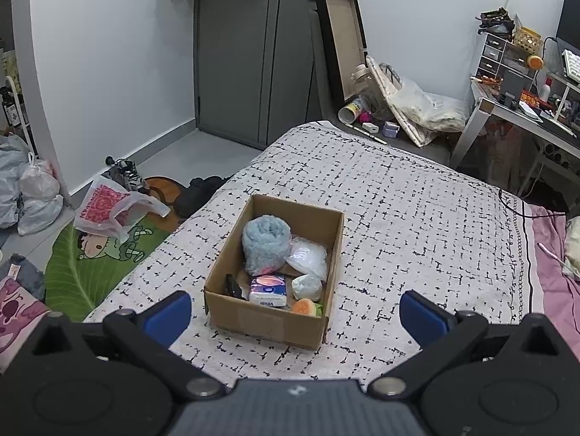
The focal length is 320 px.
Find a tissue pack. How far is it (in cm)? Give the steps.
Location: (268, 290)
Endpoints: (249, 288), (286, 293)
Apparent size = √((286 − 249)² + (293 − 288)²) = 37 px
Actual size ≈ 5.1 cm
Depth = focal length × actual size / apparent size = 320 × 5.1 / 37 = 44.1 cm
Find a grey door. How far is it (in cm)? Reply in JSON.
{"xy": [258, 52], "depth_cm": 140.9}
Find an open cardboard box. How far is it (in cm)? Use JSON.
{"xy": [232, 309], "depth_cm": 37.5}
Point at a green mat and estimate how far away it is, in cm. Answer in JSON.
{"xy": [100, 257], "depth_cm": 102.1}
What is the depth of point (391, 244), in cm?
58.1
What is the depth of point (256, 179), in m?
0.690
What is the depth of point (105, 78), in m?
1.111
